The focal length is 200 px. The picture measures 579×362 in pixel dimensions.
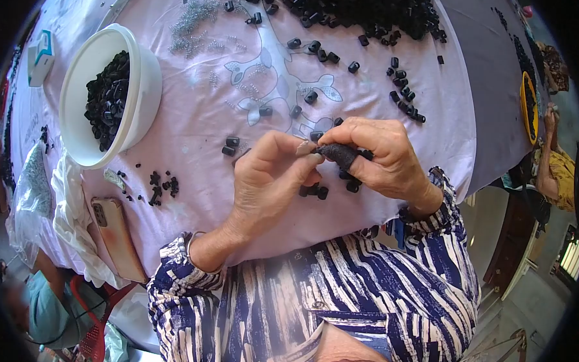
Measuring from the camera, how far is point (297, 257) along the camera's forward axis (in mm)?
267

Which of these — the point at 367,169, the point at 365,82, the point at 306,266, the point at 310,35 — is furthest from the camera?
the point at 306,266

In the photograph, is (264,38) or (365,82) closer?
(264,38)

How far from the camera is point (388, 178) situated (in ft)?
0.539

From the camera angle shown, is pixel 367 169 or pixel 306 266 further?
pixel 306 266

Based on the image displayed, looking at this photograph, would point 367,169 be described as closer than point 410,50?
Yes

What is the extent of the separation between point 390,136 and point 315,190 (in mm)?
123

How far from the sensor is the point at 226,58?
193mm

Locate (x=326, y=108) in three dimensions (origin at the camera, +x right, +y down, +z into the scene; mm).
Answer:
(43, -84, 218)

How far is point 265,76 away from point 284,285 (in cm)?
25.6

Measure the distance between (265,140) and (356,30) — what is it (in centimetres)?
19.7

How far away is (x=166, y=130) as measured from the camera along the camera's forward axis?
203mm

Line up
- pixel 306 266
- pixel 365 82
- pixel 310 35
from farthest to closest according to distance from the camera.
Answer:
pixel 306 266 > pixel 365 82 > pixel 310 35

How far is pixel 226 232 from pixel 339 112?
0.608ft

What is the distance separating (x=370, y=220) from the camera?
0.889 ft

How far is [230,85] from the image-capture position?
202 millimetres

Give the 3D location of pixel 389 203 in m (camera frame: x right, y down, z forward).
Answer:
(0.148, 0.032, 0.267)

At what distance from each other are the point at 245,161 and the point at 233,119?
0.072m

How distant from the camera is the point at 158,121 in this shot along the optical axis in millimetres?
198

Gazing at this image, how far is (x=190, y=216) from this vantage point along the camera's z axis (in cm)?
23.9

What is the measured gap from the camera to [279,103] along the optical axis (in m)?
0.214

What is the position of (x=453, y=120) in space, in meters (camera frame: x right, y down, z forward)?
(0.273, -0.103, 0.234)

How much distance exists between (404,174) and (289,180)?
0.353 feet
